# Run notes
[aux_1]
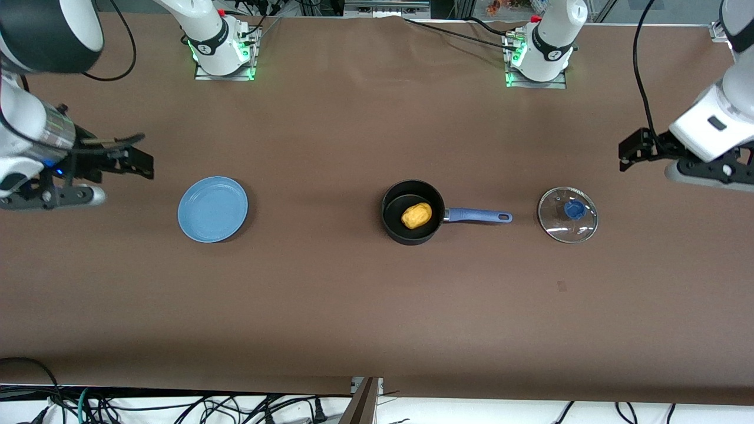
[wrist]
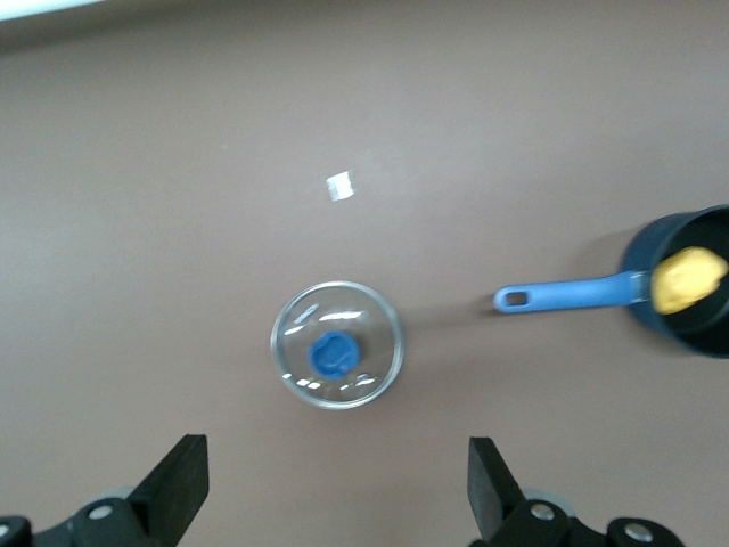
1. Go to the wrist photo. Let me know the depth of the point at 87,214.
~59.1 cm
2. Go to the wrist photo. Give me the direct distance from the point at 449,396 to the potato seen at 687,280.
~31.3 cm
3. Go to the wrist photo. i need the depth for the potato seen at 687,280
~50.3 cm
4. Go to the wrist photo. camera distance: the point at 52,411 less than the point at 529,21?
no
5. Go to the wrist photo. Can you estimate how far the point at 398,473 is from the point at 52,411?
~49.4 cm
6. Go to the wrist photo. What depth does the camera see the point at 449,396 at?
~58.7 cm
